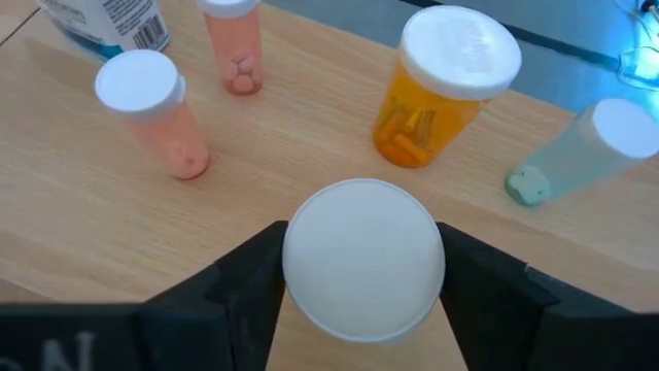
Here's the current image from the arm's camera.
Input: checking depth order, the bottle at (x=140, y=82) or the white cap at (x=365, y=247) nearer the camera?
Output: the white cap
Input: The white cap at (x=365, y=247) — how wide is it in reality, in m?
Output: 0.044 m
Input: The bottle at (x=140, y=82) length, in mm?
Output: 59 mm
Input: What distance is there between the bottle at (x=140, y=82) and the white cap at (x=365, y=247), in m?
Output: 0.092 m
